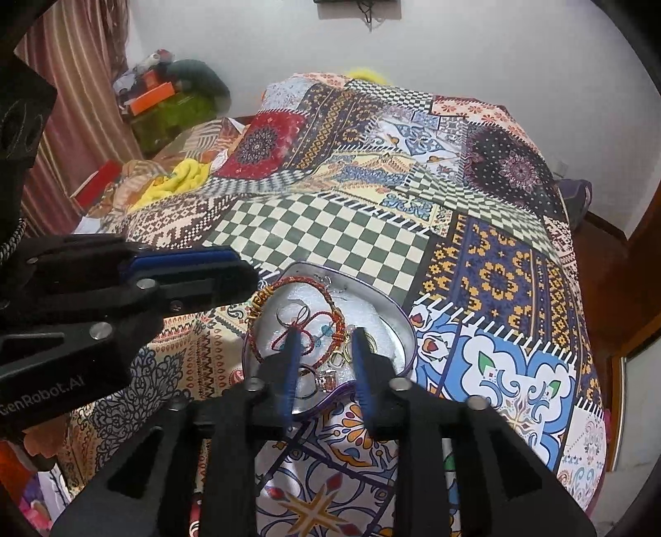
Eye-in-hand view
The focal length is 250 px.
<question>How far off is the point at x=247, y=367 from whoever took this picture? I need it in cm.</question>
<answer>It's 13.5 cm away.</answer>
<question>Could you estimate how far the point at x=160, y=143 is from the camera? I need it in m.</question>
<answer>It's 1.229 m away.</answer>
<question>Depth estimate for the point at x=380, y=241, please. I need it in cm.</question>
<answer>Its depth is about 21.9 cm.</answer>
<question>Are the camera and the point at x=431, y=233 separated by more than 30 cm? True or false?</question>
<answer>False</answer>
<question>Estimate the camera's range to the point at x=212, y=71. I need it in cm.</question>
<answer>109.2 cm from the camera.</answer>
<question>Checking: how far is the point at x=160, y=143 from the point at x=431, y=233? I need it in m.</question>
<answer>I'd say 1.710 m.</answer>
